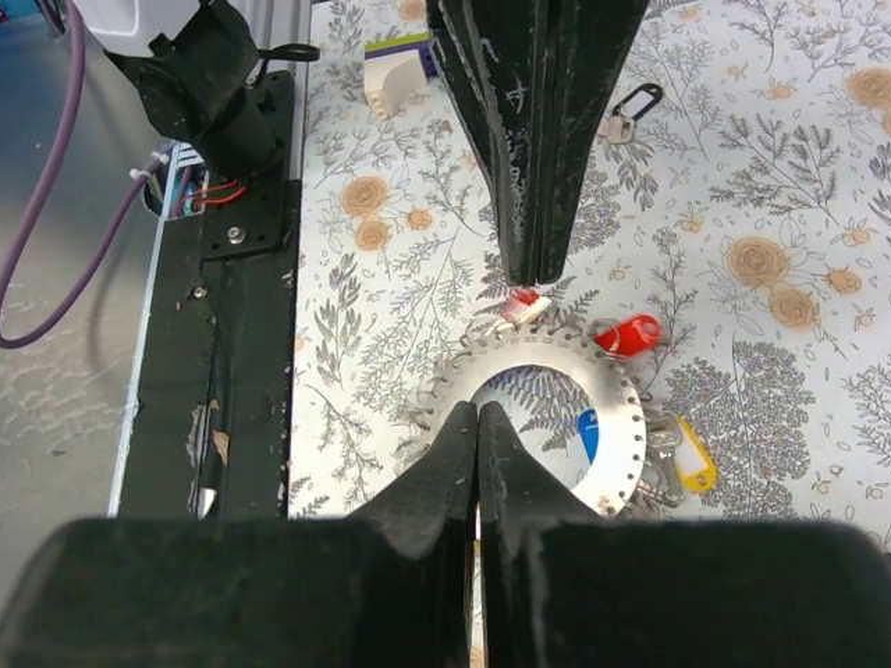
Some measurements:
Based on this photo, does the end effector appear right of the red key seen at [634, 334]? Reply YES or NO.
NO

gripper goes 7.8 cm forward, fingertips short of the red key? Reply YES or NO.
YES

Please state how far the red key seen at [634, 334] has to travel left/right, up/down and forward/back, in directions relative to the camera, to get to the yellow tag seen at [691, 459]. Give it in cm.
Right by 2.6 cm, down by 7.7 cm, back by 3.4 cm

